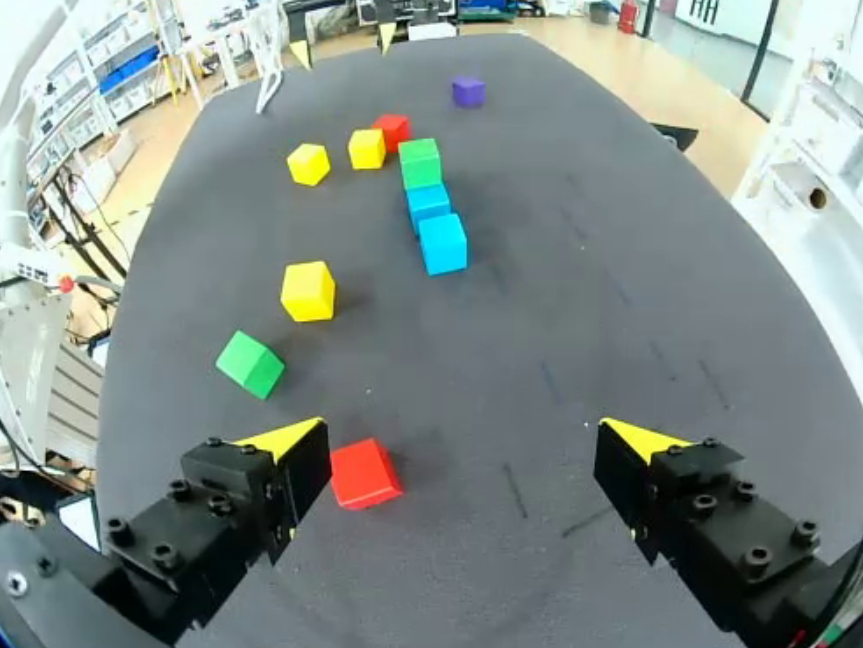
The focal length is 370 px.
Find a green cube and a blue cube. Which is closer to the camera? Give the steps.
Green cube: pixel (244, 360), depth ≈ 19.8 cm
Blue cube: pixel (442, 237), depth ≈ 25.8 cm
Depths: 19.8 < 25.8
Closer to the camera: green cube
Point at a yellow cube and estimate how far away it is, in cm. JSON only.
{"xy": [307, 288], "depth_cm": 23.1}
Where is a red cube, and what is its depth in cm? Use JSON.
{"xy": [365, 482], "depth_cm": 16.3}
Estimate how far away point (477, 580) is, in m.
0.158
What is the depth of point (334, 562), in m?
0.159
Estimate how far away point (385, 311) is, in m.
0.257
